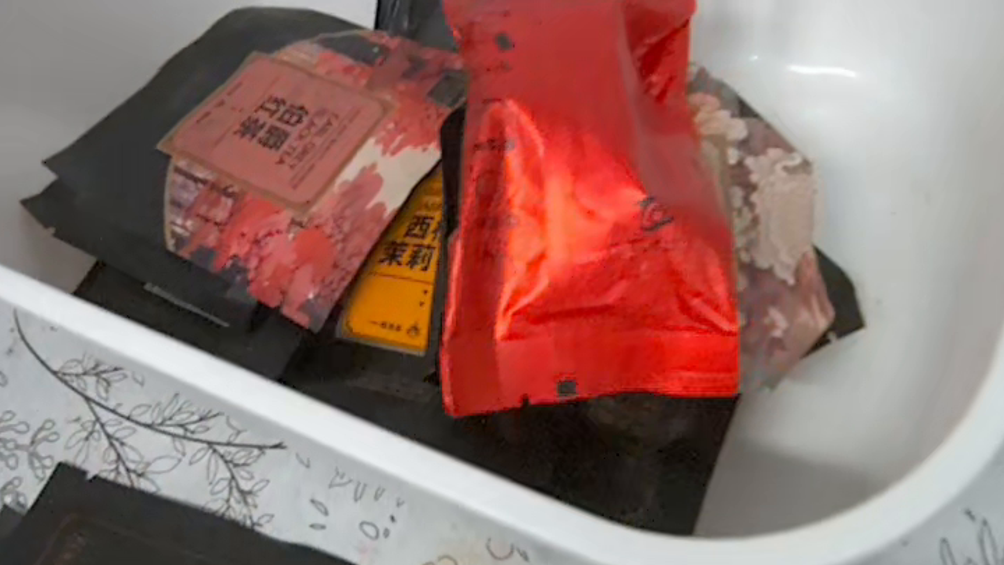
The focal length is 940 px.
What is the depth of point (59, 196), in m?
0.238
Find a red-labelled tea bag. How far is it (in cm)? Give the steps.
Location: (590, 295)
Edges: (460, 205), (717, 187)
Apparent span = √((717 − 460)² + (205 − 187)²) = 258 px
Physical span ≈ 5.0 cm
Depth = focal length × physical span / apparent span = 940 × 5.0 / 258 = 18.2 cm
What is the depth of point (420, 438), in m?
0.187
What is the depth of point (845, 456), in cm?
19.3
